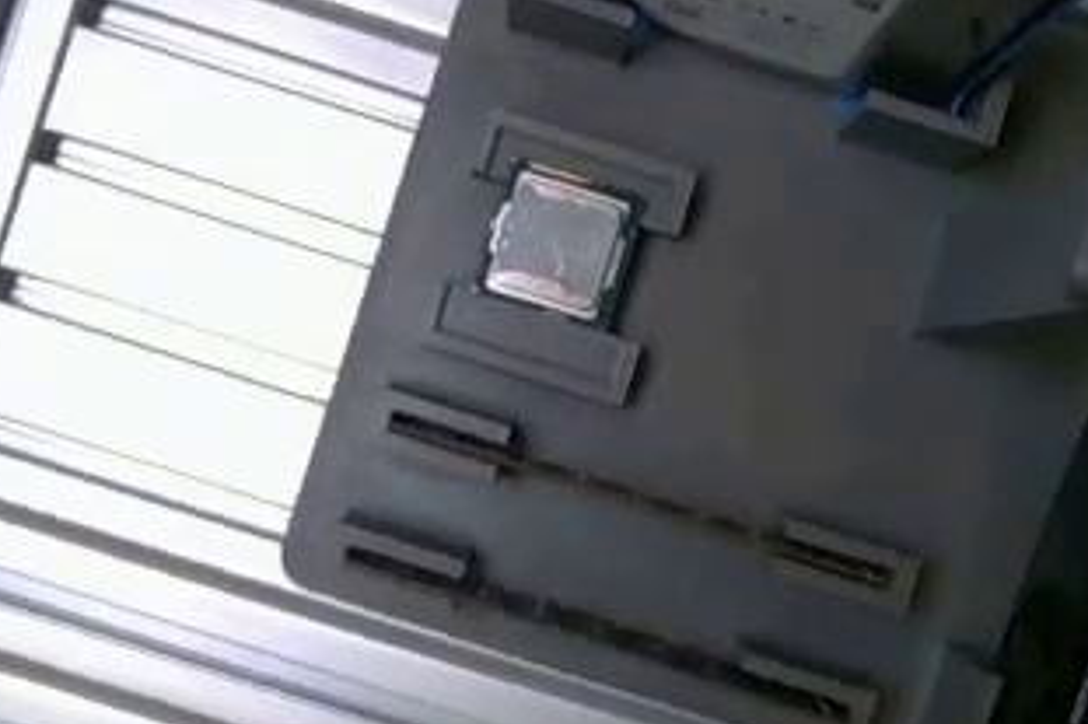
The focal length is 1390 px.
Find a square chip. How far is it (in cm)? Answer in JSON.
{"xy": [564, 232], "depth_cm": 36.0}
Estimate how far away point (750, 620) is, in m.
0.371
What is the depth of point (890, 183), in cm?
37.1
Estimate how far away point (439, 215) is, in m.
0.368
